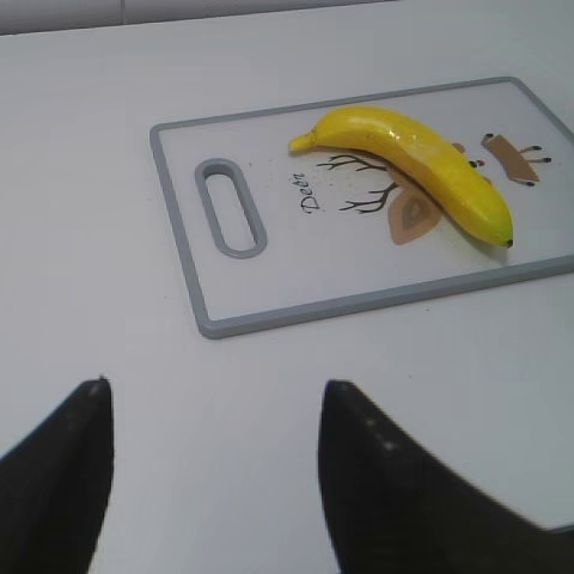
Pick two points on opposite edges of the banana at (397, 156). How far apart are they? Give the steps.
Physical size ~ 16.1 cm
Edges: (320, 120), (508, 208)
Size in the image = sqrt((508 - 320)**2 + (208 - 120)**2) = 208 px
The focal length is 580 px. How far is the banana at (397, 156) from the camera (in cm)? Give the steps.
Distance = focal length * physical size / size in the image = 580 * 16.1 / 208 = 44.9 cm
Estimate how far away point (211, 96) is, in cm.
56.2
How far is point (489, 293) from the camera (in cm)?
41.8
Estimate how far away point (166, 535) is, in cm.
31.7
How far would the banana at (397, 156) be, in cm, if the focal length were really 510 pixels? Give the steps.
Distance = focal length * physical size / size in the image = 510 * 16.1 / 208 = 39.5 cm
